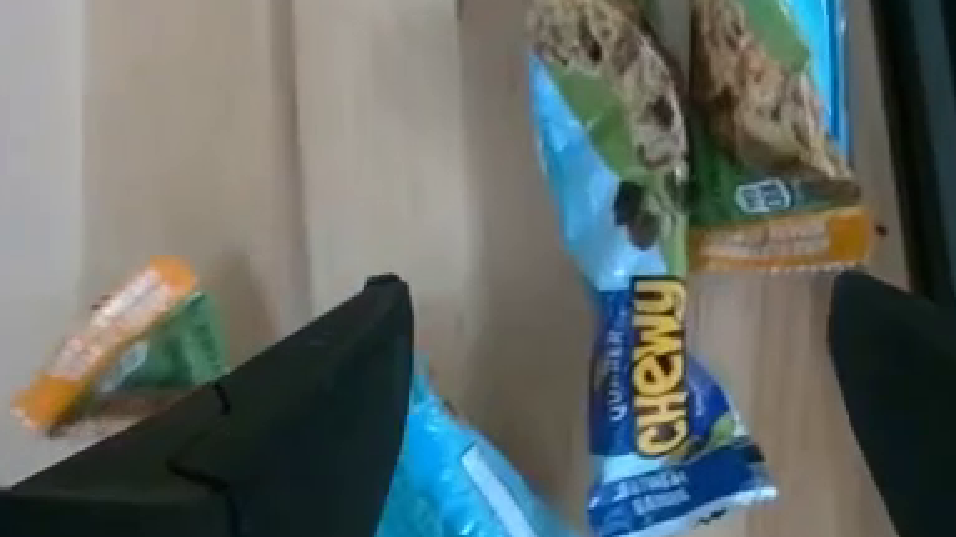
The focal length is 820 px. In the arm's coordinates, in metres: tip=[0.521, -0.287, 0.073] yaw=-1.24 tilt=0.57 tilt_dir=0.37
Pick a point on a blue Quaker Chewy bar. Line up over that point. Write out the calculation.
Blue Quaker Chewy bar: at (677, 458)
Spot straight below the gripper: (626, 325)
Error right in the picture ≈ 0.010 m
Error up in the picture ≈ -0.024 m
Picture right, in the arm's axes = (cos(yaw), sin(yaw)) = (cos(-1.24), sin(-1.24)) = (0.325, -0.946)
Picture up, in the arm's axes = (-sin(yaw), cos(yaw)) = (0.946, 0.325)
Move = error right * picture right + error up * picture up = 0.010 * (0.325, -0.946) + (-0.024) * (0.946, 0.325) = (-0.019, -0.017) m
Goal = tip + move = (0.521, -0.287) + (-0.019, -0.017) = (0.502, -0.304) m
Distance to move = sqrt((-0.019)^2 + (-0.017)^2) = 0.025 m
Lined up already (within 0.02 m)? 0.025 >= 0.02, so no
